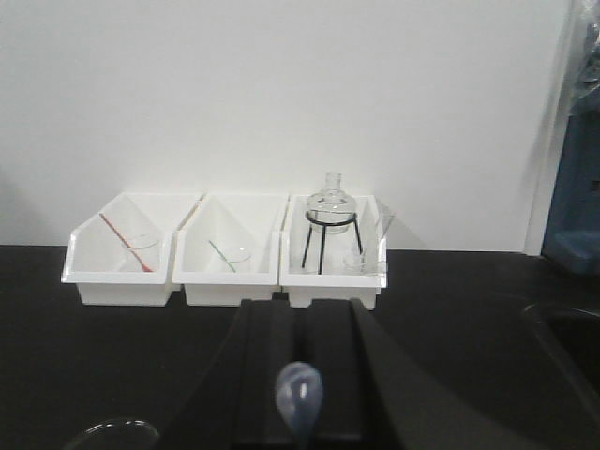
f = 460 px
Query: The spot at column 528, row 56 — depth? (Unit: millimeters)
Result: Roughly 751 millimeters from the viewpoint.
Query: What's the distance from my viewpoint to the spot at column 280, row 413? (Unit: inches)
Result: Estimated at 3.0 inches.
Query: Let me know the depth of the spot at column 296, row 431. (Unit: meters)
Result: Around 0.075 meters.
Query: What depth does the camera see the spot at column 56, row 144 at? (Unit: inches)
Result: Roughly 33.0 inches.
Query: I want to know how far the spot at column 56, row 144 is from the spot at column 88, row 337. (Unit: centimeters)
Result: It comes to 38.4 centimeters.
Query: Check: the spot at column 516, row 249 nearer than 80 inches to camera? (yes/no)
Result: Yes.
